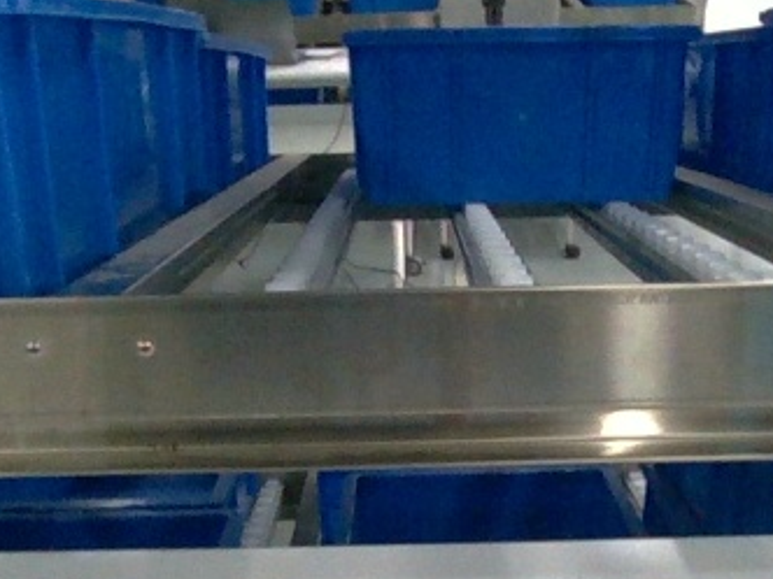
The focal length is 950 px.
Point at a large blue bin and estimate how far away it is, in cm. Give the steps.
Pixel: (473, 117)
Edge pixels: (353, 119), (679, 114)
Size in pixels = √((679 - 353)² + (119 - 114)²) = 326 px
Actual size ≈ 32.0 cm
Distance = focal length × actual size / size in pixels = 950 × 32.0 / 326 = 93.3 cm
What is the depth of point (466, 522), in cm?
118.5
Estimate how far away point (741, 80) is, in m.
0.96
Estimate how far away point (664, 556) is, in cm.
56.2
